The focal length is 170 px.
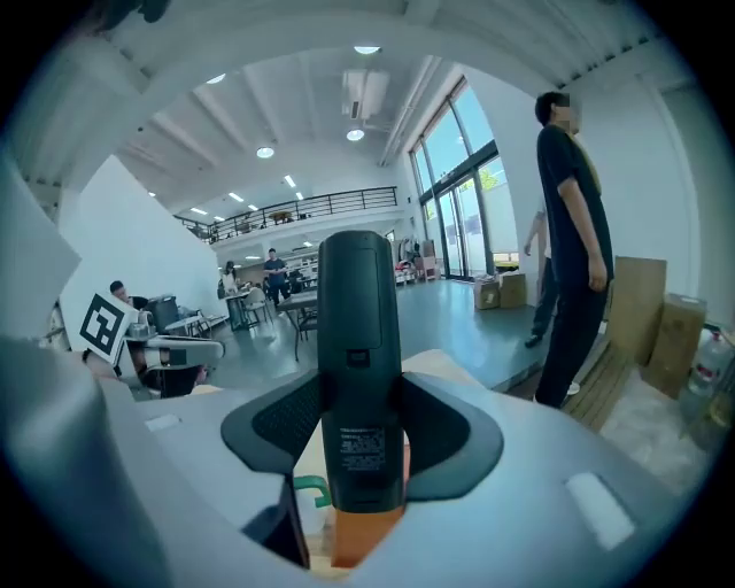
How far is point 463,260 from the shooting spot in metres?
3.79

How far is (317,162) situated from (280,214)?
89.92 inches

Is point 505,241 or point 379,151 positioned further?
point 379,151

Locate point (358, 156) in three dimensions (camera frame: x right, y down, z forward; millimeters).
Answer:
(-265, -4825, 5346)

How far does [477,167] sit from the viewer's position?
259.2cm

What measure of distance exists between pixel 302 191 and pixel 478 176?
5.45m

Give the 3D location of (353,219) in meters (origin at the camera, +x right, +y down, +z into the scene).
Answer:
(-0.465, -2.507, 5.887)

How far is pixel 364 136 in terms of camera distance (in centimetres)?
476.1

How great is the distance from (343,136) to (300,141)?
1546mm

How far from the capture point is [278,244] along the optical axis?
19.652 feet

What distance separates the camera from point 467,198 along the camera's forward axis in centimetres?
315.3

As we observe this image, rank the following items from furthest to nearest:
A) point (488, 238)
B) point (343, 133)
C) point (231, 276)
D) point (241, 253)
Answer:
point (241, 253)
point (343, 133)
point (231, 276)
point (488, 238)

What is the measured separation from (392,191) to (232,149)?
19.883ft

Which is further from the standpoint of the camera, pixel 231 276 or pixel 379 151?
pixel 379 151

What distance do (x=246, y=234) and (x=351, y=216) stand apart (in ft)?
12.97

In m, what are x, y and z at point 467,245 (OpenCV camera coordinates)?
(2.309, -1.032, 3.549)

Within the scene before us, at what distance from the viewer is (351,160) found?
17.599 ft

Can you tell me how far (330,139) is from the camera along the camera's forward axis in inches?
193.82

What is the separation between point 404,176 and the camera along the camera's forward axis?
16.482 ft

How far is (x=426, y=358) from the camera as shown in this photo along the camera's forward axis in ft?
2.39

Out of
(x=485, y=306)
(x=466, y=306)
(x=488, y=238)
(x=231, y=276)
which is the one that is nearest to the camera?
(x=485, y=306)

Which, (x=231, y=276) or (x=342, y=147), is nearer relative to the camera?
(x=231, y=276)

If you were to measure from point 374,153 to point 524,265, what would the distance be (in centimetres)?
610.4
